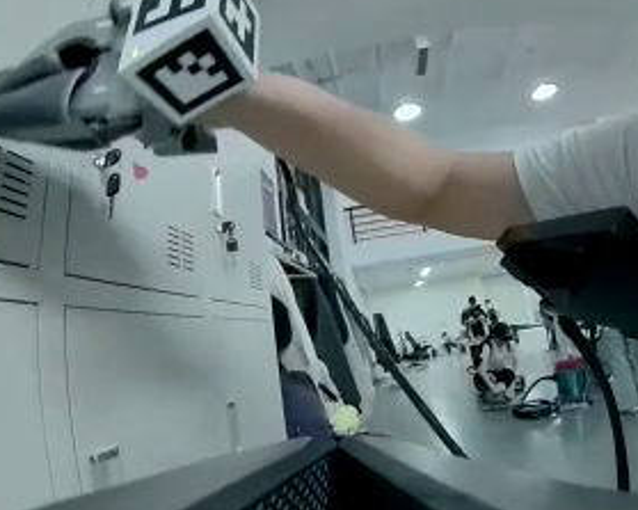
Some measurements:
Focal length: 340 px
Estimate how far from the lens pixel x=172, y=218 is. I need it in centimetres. About 49.9 centimetres.
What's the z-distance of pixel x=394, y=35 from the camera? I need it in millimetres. About 1524 millimetres.
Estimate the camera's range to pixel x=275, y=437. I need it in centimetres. About 72.0 centimetres.
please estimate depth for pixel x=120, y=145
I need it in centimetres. About 40.2 centimetres.
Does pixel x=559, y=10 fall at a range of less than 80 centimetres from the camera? No.
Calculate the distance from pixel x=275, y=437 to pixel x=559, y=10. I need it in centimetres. About 205.0 centimetres.
